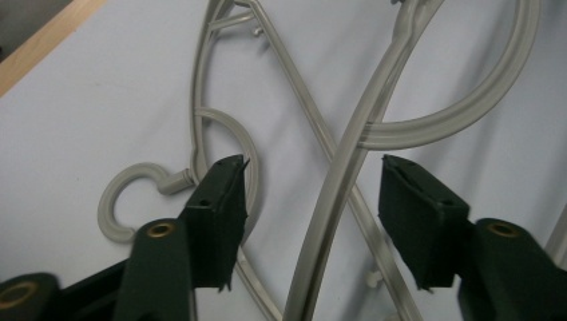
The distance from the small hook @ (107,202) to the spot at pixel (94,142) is 7 cm.
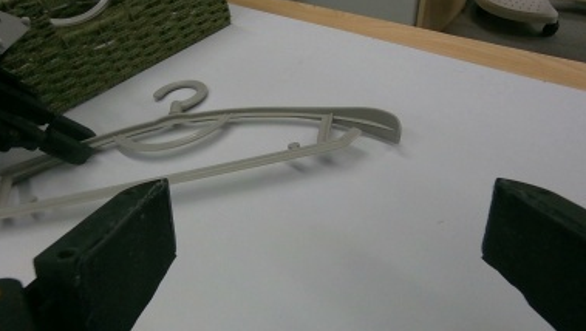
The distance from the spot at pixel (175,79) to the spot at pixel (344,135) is 25 cm.
